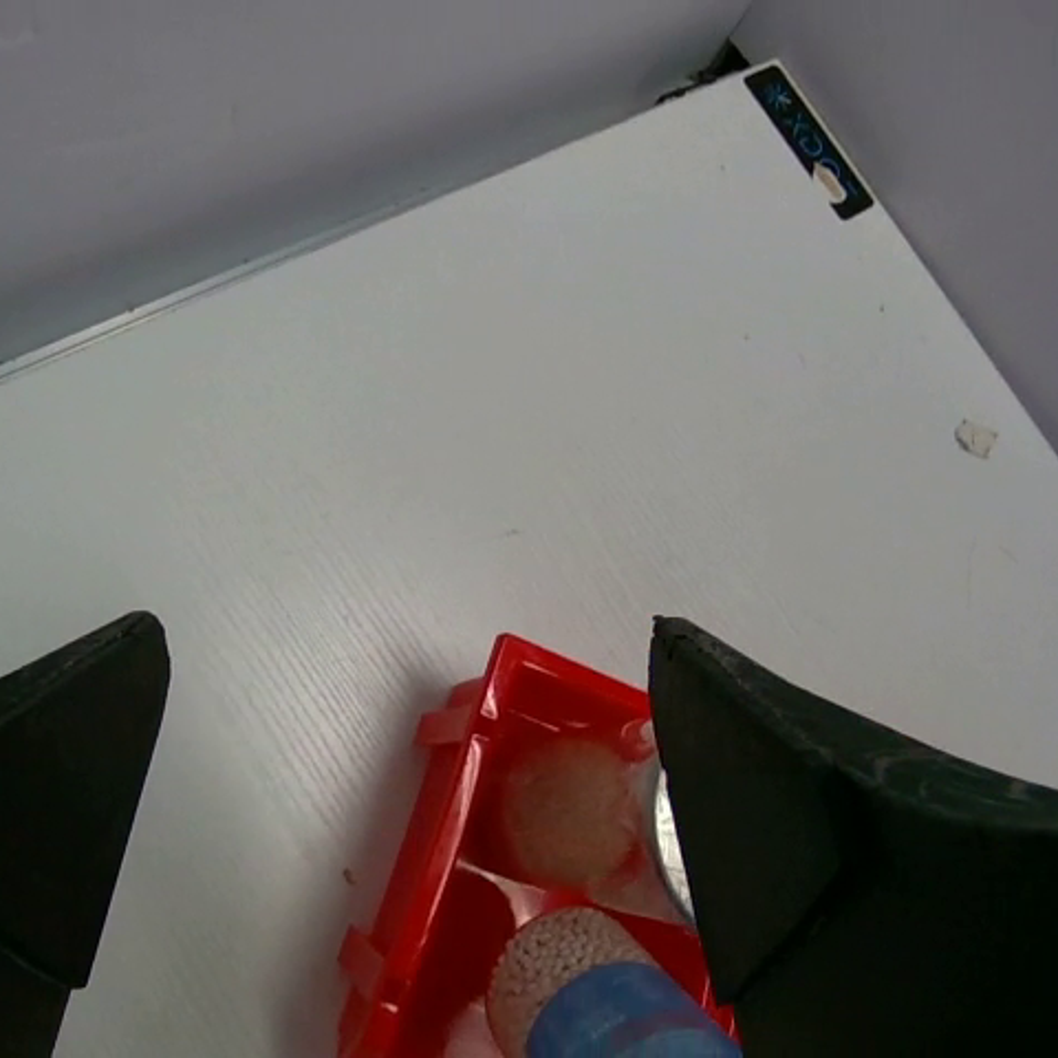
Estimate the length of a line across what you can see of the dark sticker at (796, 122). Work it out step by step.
True span: about 11.0 cm
Edges: (761, 72), (859, 213)
Span in pixels = sqrt((859 - 761)^2 + (213 - 72)^2) = 172 px
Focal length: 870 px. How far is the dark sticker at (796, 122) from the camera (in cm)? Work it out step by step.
Distance from the camera = focal length * true span / span in pixels = 870 * 11.0 / 172 = 55.6 cm
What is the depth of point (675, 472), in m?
0.444
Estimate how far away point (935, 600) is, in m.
0.471
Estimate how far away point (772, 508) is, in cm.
45.6
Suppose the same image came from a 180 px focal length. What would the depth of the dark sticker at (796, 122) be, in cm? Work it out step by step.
Distance from the camera = focal length * true span / span in pixels = 180 * 11.0 / 172 = 11.5 cm
